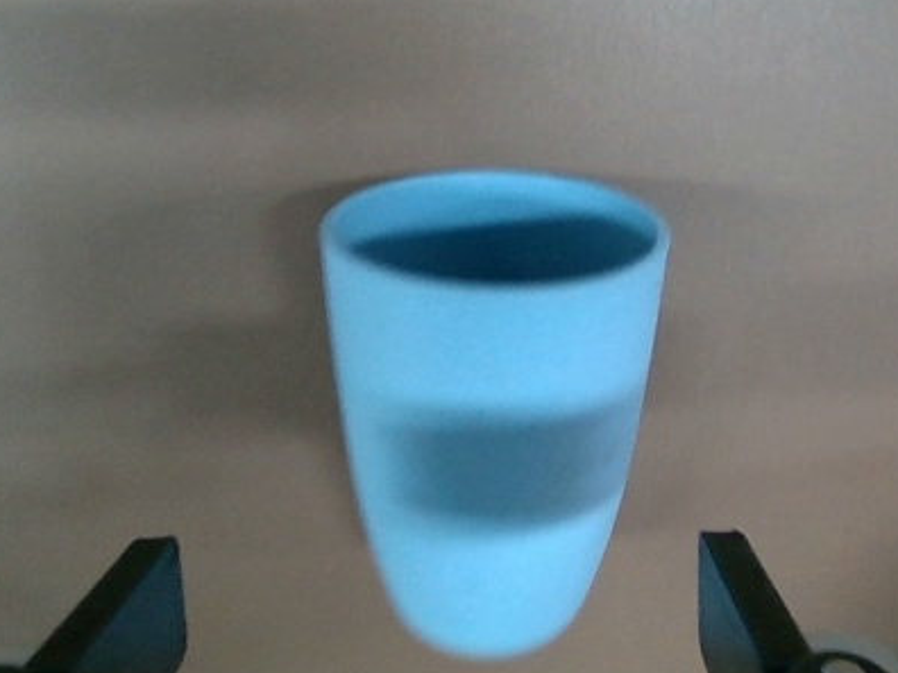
How far left/right must the TCP travel to sit in line with the small light-blue plastic cup at 490,293? 0.9 centimeters to the right.
what is distance of the small light-blue plastic cup at 490,293 to the camera That's 18.3 centimeters.
tell me up or down in the wrist image to point at the small light-blue plastic cup at 490,293 The answer is up.
